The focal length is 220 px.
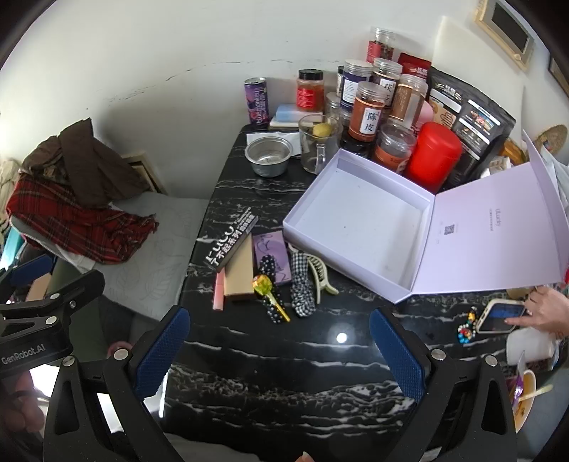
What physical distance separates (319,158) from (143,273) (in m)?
0.68

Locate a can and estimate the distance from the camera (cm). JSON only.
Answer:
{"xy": [256, 101], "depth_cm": 47.4}

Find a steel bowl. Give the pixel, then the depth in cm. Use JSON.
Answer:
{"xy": [269, 156], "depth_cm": 48.0}

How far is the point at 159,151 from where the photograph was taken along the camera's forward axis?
707mm

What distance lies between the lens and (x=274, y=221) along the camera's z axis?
0.40 m

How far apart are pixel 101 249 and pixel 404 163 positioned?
96.6cm

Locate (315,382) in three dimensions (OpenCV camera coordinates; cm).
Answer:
(5.2, 20.5, 27.0)

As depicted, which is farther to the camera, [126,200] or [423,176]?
[126,200]

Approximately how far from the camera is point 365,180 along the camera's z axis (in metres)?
0.44

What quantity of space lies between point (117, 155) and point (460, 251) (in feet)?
3.42

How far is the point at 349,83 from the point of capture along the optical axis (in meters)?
0.34

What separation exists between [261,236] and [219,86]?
17.97 inches

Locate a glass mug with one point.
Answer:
[317, 146]

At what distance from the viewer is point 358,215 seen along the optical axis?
39.6 cm

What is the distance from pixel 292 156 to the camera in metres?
0.48

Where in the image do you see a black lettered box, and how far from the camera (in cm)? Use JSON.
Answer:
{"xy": [233, 245], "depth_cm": 31.9}

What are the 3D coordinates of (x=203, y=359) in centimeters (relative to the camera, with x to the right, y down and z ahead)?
(-11.9, 18.2, 29.1)

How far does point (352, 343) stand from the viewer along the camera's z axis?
29.5 centimetres

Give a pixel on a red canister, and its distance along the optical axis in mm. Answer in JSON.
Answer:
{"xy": [434, 156], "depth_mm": 330}

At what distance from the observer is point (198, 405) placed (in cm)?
25.3

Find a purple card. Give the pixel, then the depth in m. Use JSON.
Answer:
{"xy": [279, 245], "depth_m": 0.359}

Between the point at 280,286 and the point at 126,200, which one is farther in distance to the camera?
the point at 126,200

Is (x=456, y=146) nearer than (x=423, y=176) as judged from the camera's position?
Yes
